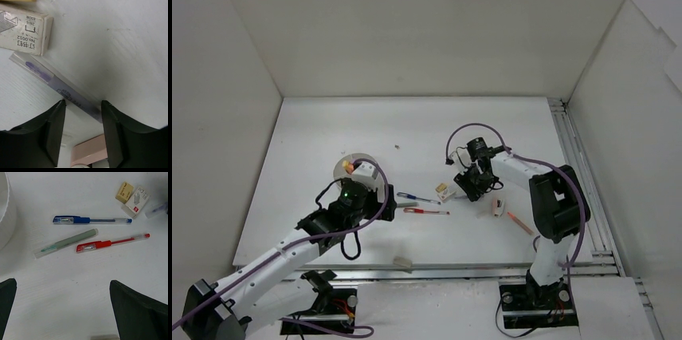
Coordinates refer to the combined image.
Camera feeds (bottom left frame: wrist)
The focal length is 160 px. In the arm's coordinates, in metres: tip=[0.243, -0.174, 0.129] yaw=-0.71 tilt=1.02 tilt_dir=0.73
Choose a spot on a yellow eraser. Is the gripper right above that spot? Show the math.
Yellow eraser: pixel (124, 191)
Where the gripper would land: (50, 282)
Gap right in the picture ≈ 0.132 m
Gap up in the picture ≈ 0.167 m
Picture right, in the arm's axes = (cos(yaw), sin(yaw)) = (cos(-0.71), sin(-0.71)) = (0.758, -0.652)
Picture up, in the arm's axes = (-sin(yaw), cos(yaw)) = (0.652, 0.758)
Move = gap right * picture right + gap up * picture up = 0.132 * (0.758, -0.652) + 0.167 * (0.652, 0.758) = (0.209, 0.041) m
Goal = tip + move = (0.243, -0.174) + (0.209, 0.041) = (0.452, -0.133) m
Distance to move = sqrt(0.209^2 + 0.041^2) = 0.213 m
Lined up (within 0.02 m)? 0.213 >= 0.02, so no
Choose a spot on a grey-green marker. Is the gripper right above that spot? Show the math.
Grey-green marker: pixel (65, 243)
Where the gripper would land: (50, 282)
Gap right in the picture ≈ 0.024 m
Gap up in the picture ≈ 0.067 m
Picture right, in the arm's axes = (cos(yaw), sin(yaw)) = (cos(-0.71), sin(-0.71)) = (0.758, -0.652)
Picture up, in the arm's axes = (-sin(yaw), cos(yaw)) = (0.652, 0.758)
Move = gap right * picture right + gap up * picture up = 0.024 * (0.758, -0.652) + 0.067 * (0.652, 0.758) = (0.062, 0.035) m
Goal = tip + move = (0.243, -0.174) + (0.062, 0.035) = (0.305, -0.139) m
Distance to move = sqrt(0.062^2 + 0.035^2) = 0.071 m
Lined up (within 0.02 m)? 0.071 >= 0.02, so no
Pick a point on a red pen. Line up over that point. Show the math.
Red pen: pixel (113, 242)
Where the gripper would land: (50, 282)
Gap right in the picture ≈ 0.112 m
Gap up in the picture ≈ 0.074 m
Picture right, in the arm's axes = (cos(yaw), sin(yaw)) = (cos(-0.71), sin(-0.71)) = (0.758, -0.652)
Picture up, in the arm's axes = (-sin(yaw), cos(yaw)) = (0.652, 0.758)
Move = gap right * picture right + gap up * picture up = 0.112 * (0.758, -0.652) + 0.074 * (0.652, 0.758) = (0.133, -0.017) m
Goal = tip + move = (0.243, -0.174) + (0.133, -0.017) = (0.376, -0.191) m
Distance to move = sqrt(0.133^2 + (-0.017)^2) = 0.134 m
Lined up before moving (within 0.02 m)? 0.134 >= 0.02, so no
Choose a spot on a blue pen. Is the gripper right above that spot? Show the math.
Blue pen: pixel (91, 220)
Where the gripper would land: (50, 282)
Gap right in the picture ≈ 0.069 m
Gap up in the picture ≈ 0.111 m
Picture right, in the arm's axes = (cos(yaw), sin(yaw)) = (cos(-0.71), sin(-0.71)) = (0.758, -0.652)
Picture up, in the arm's axes = (-sin(yaw), cos(yaw)) = (0.652, 0.758)
Move = gap right * picture right + gap up * picture up = 0.069 * (0.758, -0.652) + 0.111 * (0.652, 0.758) = (0.125, 0.039) m
Goal = tip + move = (0.243, -0.174) + (0.125, 0.039) = (0.368, -0.135) m
Distance to move = sqrt(0.125^2 + 0.039^2) = 0.131 m
Lined up (within 0.02 m)? 0.131 >= 0.02, so no
